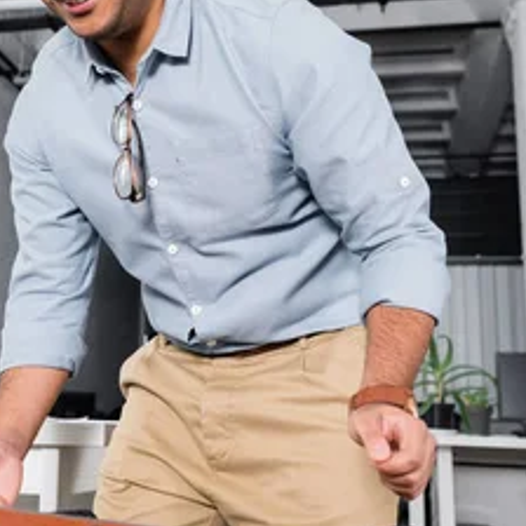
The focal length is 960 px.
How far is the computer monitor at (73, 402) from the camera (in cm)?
530.9
